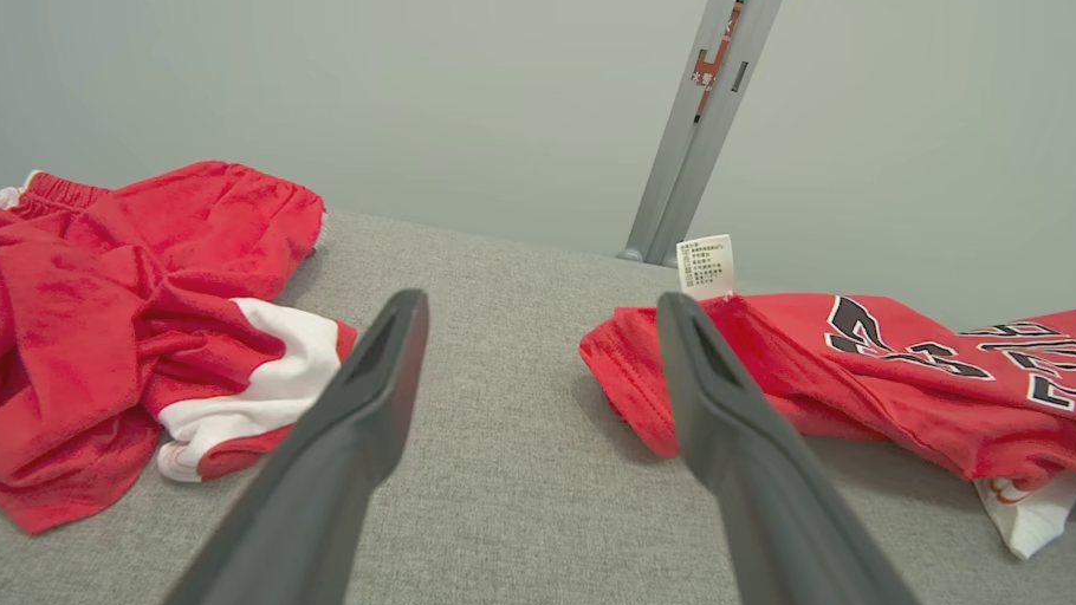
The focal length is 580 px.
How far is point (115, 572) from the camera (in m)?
0.18
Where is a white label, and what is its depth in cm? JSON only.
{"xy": [705, 254], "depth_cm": 27.2}
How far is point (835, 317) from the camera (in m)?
0.35
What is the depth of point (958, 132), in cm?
69.5
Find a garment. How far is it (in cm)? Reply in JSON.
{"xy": [79, 329], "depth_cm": 21.1}
